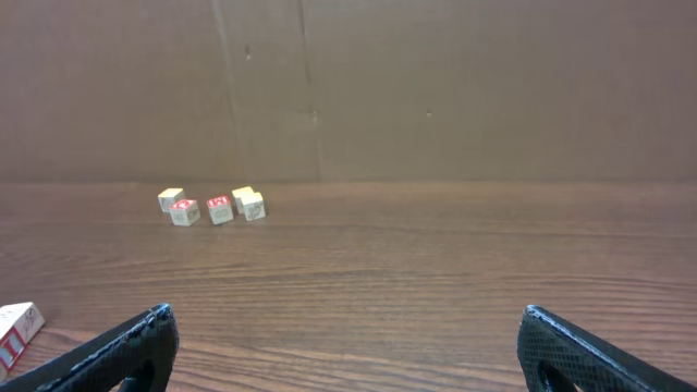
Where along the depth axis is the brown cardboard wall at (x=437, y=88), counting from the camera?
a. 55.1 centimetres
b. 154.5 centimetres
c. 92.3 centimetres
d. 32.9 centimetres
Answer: a.
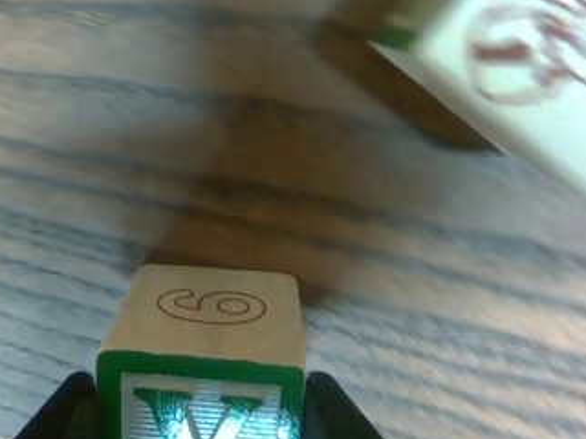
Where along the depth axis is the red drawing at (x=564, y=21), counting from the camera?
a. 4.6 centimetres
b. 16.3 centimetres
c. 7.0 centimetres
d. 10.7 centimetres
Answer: c.
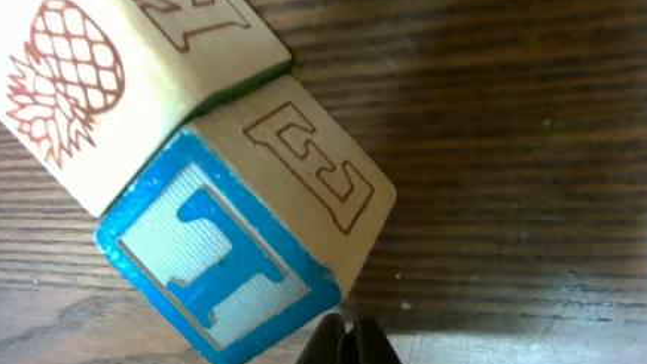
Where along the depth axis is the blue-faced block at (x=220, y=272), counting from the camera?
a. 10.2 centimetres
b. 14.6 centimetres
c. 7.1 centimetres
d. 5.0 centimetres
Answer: c.
